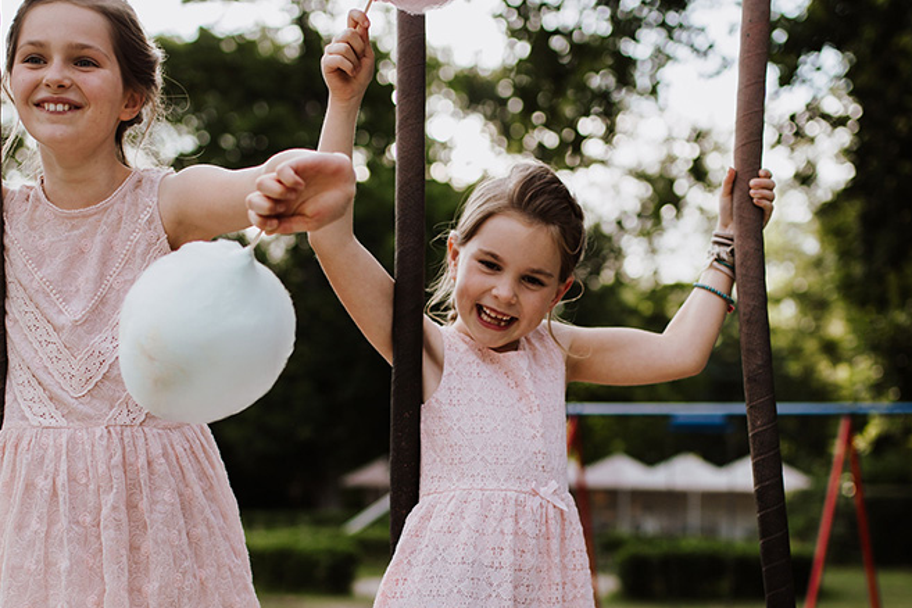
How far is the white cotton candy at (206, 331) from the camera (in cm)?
152.3
